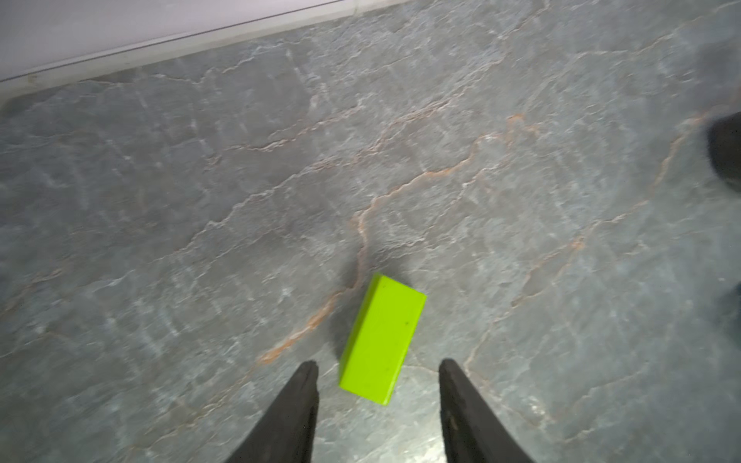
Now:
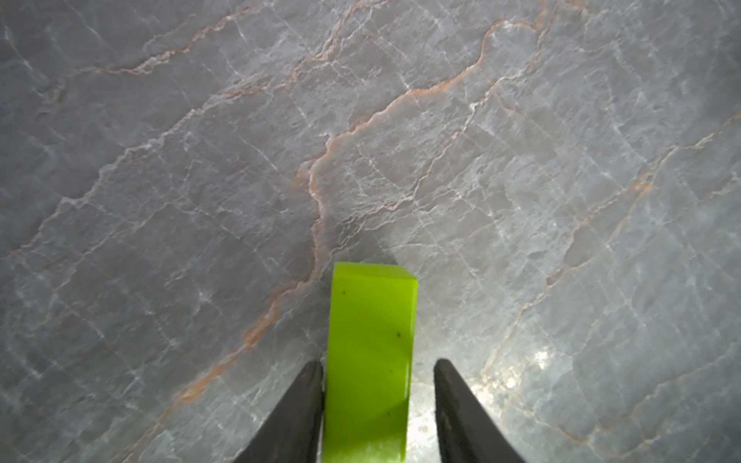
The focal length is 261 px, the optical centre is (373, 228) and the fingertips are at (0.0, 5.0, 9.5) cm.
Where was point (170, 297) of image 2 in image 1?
[264, 290]
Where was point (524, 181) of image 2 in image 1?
[496, 234]
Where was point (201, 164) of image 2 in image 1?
[295, 207]
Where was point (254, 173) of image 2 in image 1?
[326, 215]
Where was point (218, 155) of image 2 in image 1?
[305, 203]
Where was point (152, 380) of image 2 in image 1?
[246, 345]
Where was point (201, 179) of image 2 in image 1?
[293, 217]
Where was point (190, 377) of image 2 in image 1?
[270, 346]
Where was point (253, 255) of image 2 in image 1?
[319, 267]
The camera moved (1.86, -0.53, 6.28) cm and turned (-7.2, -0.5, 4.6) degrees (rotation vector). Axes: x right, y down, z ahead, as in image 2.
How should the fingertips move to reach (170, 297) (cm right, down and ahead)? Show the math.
Match in image 1: (264, 290)
Lens distortion: small
Corrected for the turn = (264, 290) rotated by (7.2, 0.5, -4.6) degrees = (273, 264)
Shift in x = 273 - 170 = 103 px
Pixels from centre = 273 - 373 = -100 px
Depth = (focal length * move right - pixels from centre * move ahead) / shift = (261 * 1.86 - (-100) * 6.28) / 103 = (485.46 - (-628)) / 103 = 1113.46 / 103 = 10.8 cm
Right of the camera ≈ -8.4 cm
Down from the camera ≈ 2.7 cm
From the fingertips = (right, down, depth) - fingertips = (-8.4, 2.7, 10.8) - (0.0, 5.0, 9.5) = (-8.4, -2.3, 1.3) cm
Would closing now pinch that exact spot? no
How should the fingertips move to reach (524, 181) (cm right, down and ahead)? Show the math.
Match in image 1: (496, 234)
Lens distortion: small
Corrected for the turn = (496, 234) rotated by (7.2, 0.5, -4.6) degrees = (498, 191)
Shift in x = 498 - 524 = -26 px
Pixels from centre = 498 - 373 = 125 px
Depth = (focal length * move right - pixels from centre * move ahead) / shift = (261 * 1.86 - 125 * 6.28) / (-26) = (485.46 - 785) / (-26) = -299.54 / (-26) = 11.5 cm
Right of the camera ≈ 6.7 cm
Down from the camera ≈ -1.9 cm
From the fingertips = (right, down, depth) - fingertips = (6.7, -1.9, 11.5) - (0.0, 5.0, 9.5) = (6.7, -6.9, 2.0) cm
Would closing now pinch that exact spot? no
